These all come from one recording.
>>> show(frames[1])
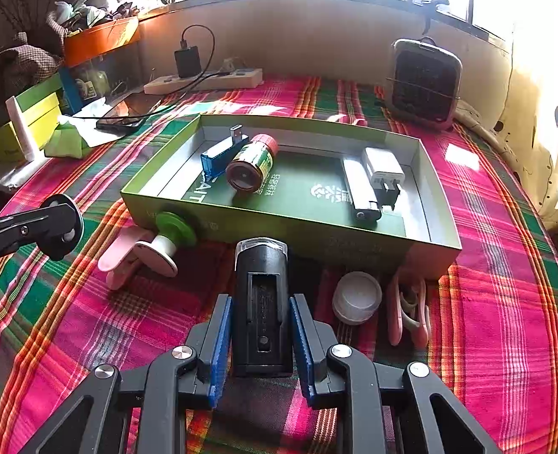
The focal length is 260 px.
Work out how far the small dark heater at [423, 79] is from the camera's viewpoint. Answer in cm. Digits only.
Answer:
29.5
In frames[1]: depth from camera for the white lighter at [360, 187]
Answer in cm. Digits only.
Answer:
21.0
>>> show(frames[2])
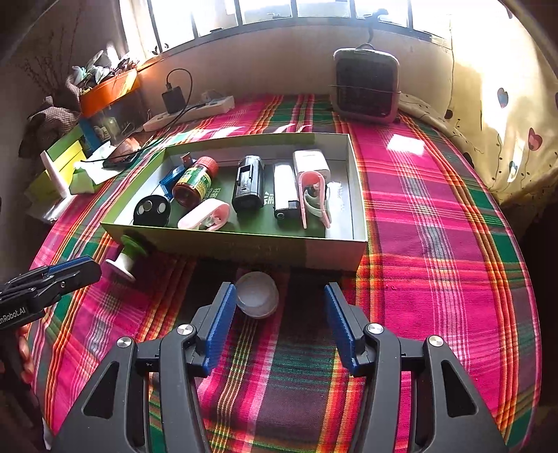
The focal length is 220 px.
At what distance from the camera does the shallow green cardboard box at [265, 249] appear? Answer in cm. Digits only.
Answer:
13.9
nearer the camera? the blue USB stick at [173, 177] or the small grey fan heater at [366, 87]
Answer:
blue USB stick
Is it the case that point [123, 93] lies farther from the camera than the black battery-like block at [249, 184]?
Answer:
yes
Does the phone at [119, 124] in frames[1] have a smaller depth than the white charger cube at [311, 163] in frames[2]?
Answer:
no
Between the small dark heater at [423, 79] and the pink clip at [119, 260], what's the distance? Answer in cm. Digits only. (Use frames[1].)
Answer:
42.6
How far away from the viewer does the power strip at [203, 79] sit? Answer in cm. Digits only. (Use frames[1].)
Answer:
42.7
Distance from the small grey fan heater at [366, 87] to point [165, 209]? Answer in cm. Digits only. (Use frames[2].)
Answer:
33.7
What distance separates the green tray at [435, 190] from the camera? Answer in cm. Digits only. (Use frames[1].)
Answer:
18.8
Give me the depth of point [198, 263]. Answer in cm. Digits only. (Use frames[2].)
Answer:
16.6
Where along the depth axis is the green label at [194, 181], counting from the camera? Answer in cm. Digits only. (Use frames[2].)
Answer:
19.3
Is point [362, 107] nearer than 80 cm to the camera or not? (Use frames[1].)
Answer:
yes
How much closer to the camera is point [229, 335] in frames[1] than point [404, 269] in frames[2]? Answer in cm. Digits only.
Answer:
4.0
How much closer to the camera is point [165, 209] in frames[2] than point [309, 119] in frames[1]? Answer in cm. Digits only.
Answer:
5.9
